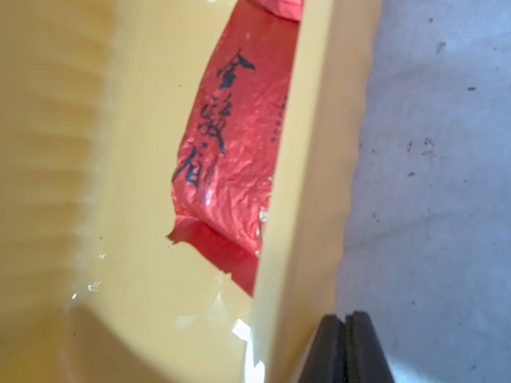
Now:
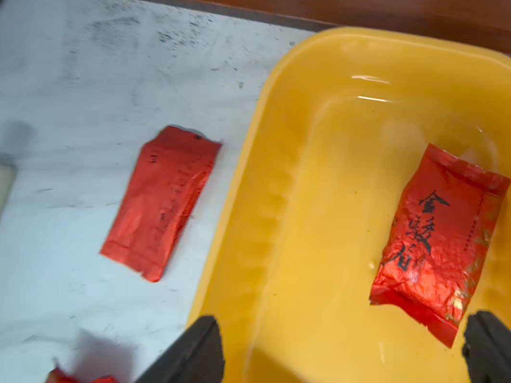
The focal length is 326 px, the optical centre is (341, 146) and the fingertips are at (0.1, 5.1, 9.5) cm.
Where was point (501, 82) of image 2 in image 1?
out of view
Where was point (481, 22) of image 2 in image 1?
out of view
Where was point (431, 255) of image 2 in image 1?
[225, 157]
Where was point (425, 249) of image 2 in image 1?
[218, 149]
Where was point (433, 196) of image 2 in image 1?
[236, 59]
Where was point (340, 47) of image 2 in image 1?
out of view
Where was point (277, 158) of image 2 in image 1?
[53, 54]
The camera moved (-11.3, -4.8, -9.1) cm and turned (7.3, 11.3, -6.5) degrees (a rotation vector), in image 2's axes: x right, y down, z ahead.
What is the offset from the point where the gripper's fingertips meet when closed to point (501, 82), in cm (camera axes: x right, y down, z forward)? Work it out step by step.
Same point in image 1: out of view, so can't triangulate
Estimated depth ≈ 18.1 cm
Right of the camera ≈ 8.9 cm
Down from the camera ≈ -3.3 cm
From the fingertips = (right, down, depth) - fingertips = (8.9, -3.3, 18.1) - (0.1, 5.1, 9.5) = (8.8, -8.4, 8.6) cm
Is that point where the fingertips would close? no
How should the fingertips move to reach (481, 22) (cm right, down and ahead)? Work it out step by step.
Same point in image 1: out of view, so can't triangulate
Estimated depth ≈ 23.1 cm
Right of the camera ≈ 10.0 cm
Down from the camera ≈ -8.2 cm
From the fingertips = (right, down, depth) - fingertips = (10.0, -8.2, 23.1) - (0.1, 5.1, 9.5) = (9.9, -13.3, 13.6) cm
Is that point where the fingertips would close? no
